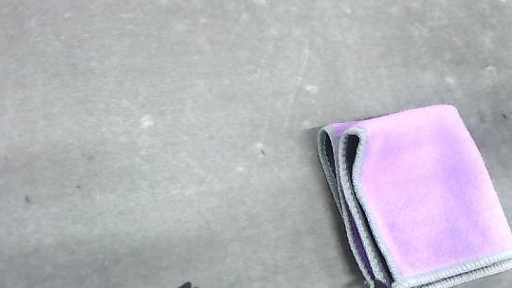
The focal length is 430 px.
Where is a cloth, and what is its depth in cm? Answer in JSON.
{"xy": [411, 184], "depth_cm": 31.4}
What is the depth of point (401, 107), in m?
0.350
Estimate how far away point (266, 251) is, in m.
0.280
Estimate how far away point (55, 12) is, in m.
0.305
